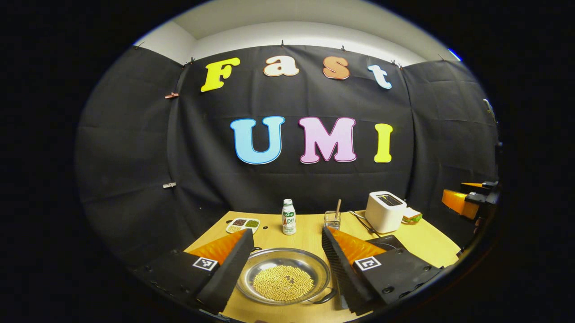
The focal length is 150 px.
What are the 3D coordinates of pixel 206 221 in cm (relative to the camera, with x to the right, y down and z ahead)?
(-57.7, 46.6, 83.7)

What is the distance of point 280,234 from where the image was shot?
24.14 inches

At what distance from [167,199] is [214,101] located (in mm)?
826

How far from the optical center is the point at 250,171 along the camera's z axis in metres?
0.86

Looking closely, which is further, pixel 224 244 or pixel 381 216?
pixel 381 216

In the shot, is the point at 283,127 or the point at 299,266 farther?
the point at 283,127

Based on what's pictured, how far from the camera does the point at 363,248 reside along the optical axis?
0.09 metres

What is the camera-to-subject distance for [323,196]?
2.892 feet

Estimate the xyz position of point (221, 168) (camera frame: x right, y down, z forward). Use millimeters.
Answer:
(-416, 28, 836)

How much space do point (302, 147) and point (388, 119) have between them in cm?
65.6

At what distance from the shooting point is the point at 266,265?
386 mm

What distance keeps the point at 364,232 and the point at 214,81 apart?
1.39 meters

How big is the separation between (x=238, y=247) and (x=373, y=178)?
96.0 centimetres

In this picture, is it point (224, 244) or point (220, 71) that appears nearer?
point (224, 244)

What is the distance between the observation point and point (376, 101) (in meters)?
0.75

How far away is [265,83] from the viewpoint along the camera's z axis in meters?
0.78

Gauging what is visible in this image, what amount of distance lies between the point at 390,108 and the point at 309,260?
110.1cm

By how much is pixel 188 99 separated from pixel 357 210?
150.8cm

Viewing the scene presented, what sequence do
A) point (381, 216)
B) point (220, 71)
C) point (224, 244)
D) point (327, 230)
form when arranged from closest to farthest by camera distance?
point (224, 244), point (327, 230), point (381, 216), point (220, 71)

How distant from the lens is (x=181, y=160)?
80.6cm

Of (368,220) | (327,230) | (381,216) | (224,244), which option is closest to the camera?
(224,244)

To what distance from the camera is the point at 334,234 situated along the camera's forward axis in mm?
125

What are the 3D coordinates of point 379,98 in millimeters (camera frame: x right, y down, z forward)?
(637, -518, 743)
